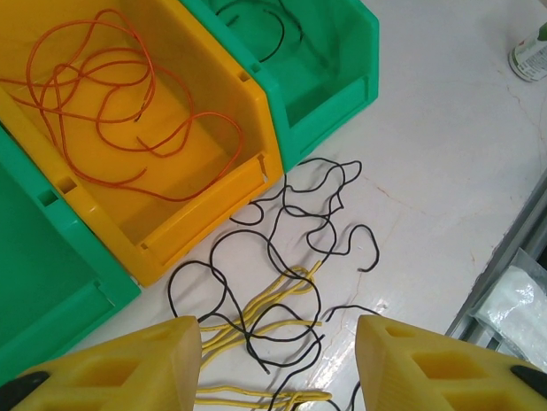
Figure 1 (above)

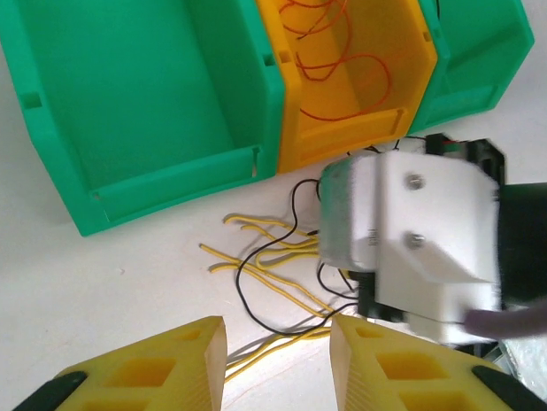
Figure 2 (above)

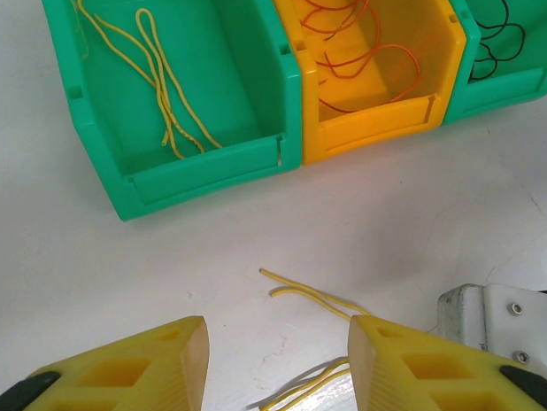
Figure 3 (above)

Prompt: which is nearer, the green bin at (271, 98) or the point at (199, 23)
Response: the green bin at (271, 98)

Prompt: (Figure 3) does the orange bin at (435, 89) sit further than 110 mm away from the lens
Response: yes

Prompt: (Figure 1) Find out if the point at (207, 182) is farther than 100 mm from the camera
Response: yes

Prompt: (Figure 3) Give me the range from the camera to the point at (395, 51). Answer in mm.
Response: around 278 mm

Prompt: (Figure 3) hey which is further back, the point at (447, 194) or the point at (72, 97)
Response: the point at (447, 194)

